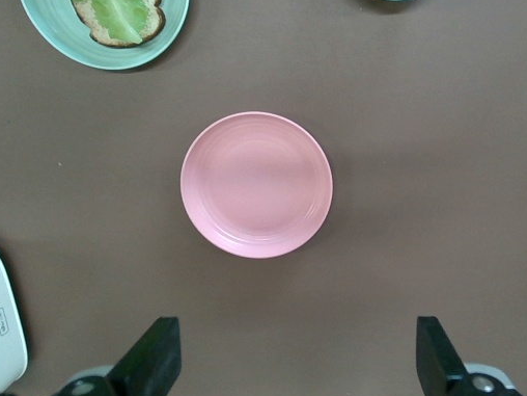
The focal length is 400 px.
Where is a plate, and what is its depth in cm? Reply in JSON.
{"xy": [255, 174], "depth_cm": 54.7}
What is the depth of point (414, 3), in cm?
50.2
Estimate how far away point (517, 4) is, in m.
0.505
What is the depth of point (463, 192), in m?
0.561
